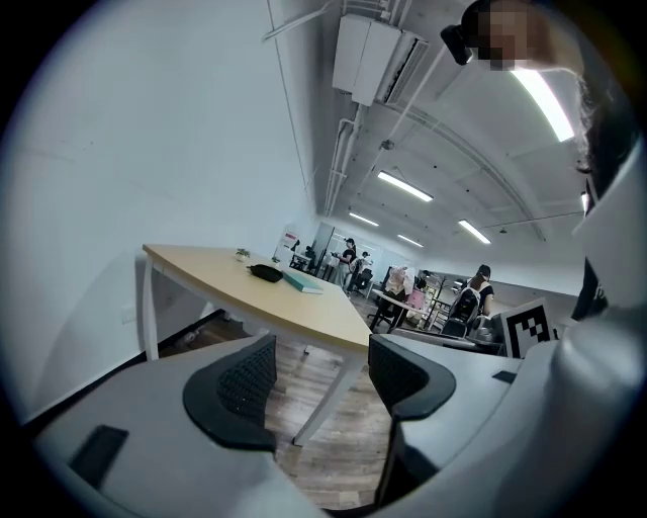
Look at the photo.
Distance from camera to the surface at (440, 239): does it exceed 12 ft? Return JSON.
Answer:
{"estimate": true}
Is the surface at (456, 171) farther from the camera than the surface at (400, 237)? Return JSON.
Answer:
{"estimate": false}
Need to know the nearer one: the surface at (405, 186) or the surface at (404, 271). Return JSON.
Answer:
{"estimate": "surface at (404, 271)"}
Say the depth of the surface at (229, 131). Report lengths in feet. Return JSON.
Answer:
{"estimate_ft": 2.2}
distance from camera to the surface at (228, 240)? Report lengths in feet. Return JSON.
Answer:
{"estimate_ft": 3.9}
